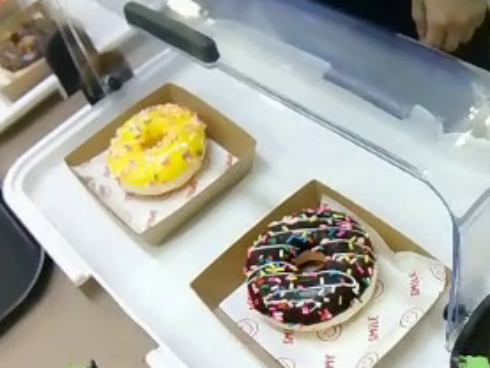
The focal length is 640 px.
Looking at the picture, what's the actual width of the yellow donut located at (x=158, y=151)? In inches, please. About 3.5 in
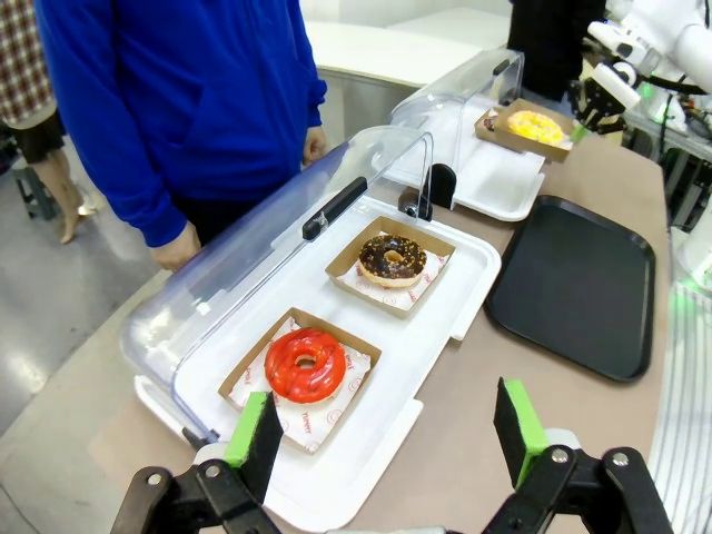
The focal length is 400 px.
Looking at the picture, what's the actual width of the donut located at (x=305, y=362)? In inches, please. About 3.6 in
